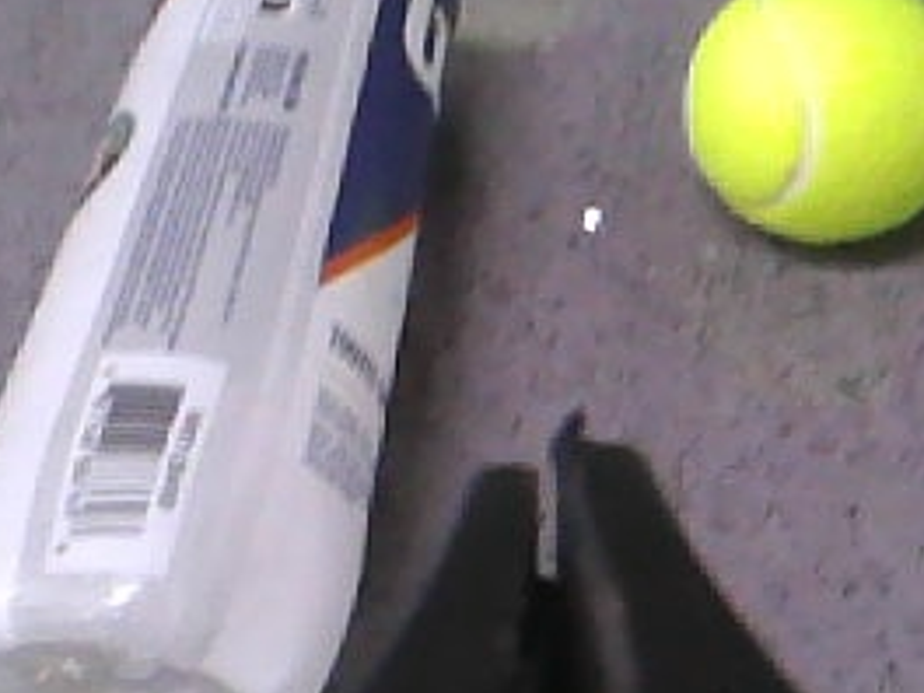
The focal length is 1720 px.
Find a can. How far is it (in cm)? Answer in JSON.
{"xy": [162, 523], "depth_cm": 28.8}
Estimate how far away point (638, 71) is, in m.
0.474
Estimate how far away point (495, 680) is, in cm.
8.5
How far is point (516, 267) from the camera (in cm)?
42.1
